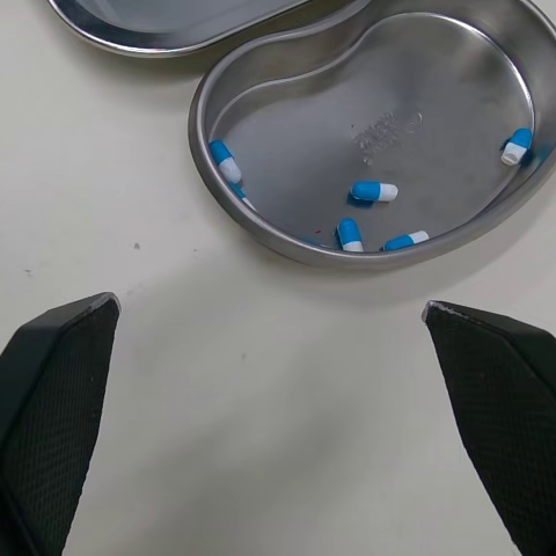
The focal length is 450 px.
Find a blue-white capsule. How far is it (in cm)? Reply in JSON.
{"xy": [225, 162], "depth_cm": 17.7}
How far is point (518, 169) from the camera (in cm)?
19.7
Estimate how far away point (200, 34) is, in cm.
18.5
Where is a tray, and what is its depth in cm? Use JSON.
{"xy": [405, 93], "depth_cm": 21.1}
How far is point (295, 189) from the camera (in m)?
0.19
